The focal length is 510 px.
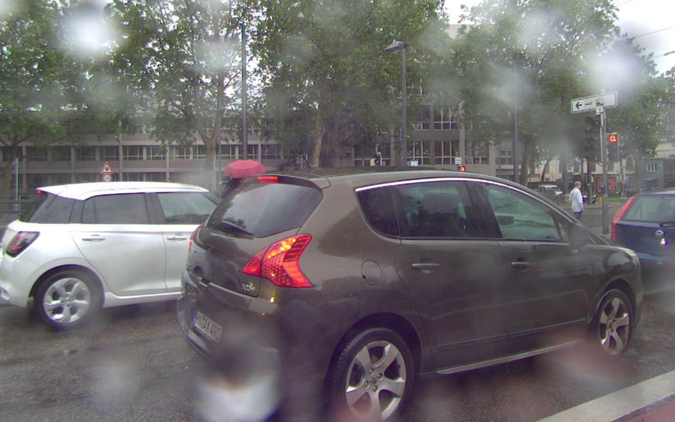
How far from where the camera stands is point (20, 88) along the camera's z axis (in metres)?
41.4

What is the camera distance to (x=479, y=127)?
45.1m

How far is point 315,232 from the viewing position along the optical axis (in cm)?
298

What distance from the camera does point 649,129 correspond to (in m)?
72.2

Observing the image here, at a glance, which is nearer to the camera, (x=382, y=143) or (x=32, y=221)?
(x=32, y=221)

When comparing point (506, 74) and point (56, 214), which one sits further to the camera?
point (506, 74)

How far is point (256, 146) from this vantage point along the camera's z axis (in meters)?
60.7

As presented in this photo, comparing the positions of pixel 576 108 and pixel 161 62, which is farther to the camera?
pixel 161 62

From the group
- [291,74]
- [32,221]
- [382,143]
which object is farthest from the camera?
[382,143]

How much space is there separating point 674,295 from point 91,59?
117 ft

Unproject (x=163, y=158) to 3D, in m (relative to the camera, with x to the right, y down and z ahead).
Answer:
(-20.86, -6.02, 58.75)

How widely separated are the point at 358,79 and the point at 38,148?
35628mm

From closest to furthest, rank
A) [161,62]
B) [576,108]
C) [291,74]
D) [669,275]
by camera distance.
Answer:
[669,275] → [576,108] → [161,62] → [291,74]

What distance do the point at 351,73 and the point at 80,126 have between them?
3321 cm

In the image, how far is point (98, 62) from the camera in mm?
34131

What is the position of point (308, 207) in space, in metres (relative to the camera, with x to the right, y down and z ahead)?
(-0.18, -0.02, 3.07)

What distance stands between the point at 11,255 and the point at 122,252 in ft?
3.44

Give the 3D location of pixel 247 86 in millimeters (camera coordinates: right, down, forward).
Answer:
(-7234, -9621, 39707)

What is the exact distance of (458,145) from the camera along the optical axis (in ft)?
202

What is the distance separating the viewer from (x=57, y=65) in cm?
4387

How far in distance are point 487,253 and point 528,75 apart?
5212cm

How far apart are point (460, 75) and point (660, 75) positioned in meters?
40.1

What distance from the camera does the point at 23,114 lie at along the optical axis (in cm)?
4266
